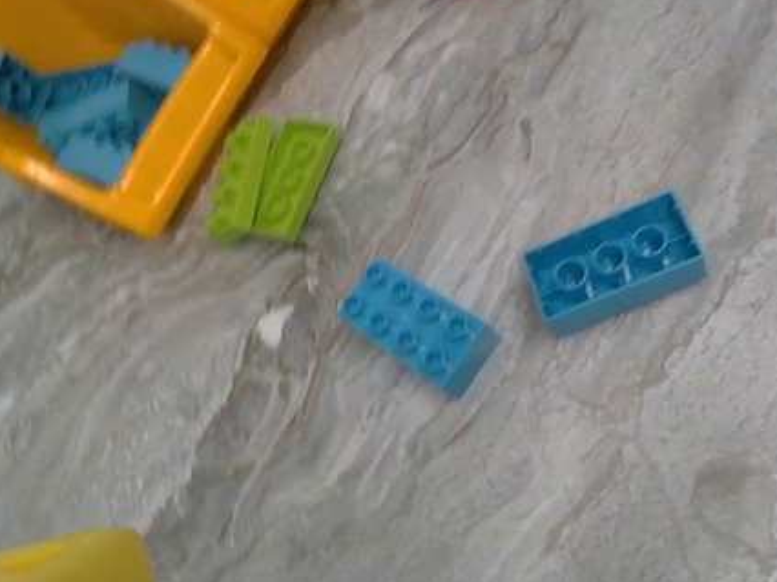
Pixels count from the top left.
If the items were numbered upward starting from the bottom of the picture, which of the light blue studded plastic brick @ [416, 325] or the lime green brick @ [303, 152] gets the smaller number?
the light blue studded plastic brick
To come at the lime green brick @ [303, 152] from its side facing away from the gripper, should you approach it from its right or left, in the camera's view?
left
